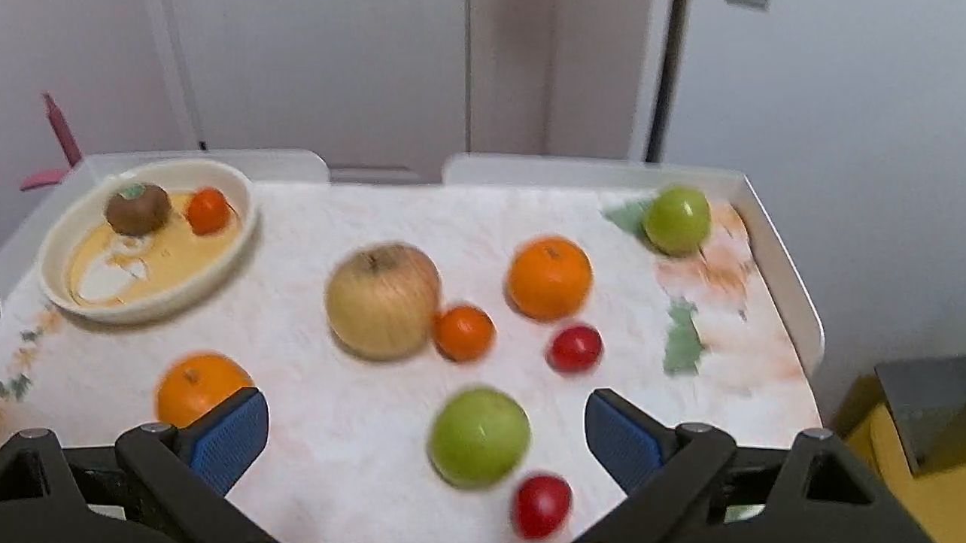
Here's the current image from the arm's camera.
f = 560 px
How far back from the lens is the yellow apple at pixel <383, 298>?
Around 31.8 centimeters.

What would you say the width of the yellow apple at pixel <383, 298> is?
Around 6.8 centimeters.

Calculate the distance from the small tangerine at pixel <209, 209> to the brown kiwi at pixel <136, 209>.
Around 6.9 centimeters.

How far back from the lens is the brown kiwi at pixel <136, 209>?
Around 43.0 centimeters.

